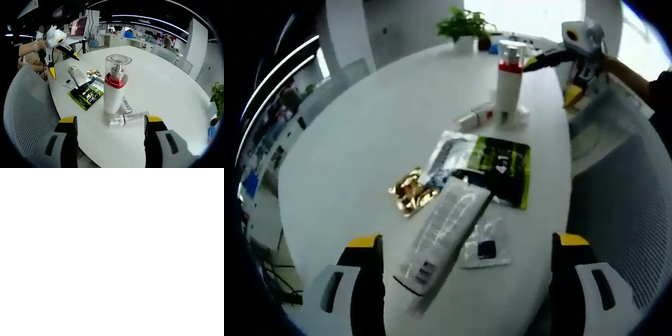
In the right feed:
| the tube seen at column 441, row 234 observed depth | 0.15m |
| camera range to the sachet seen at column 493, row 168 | 0.22m |
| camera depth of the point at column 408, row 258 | 0.13m |
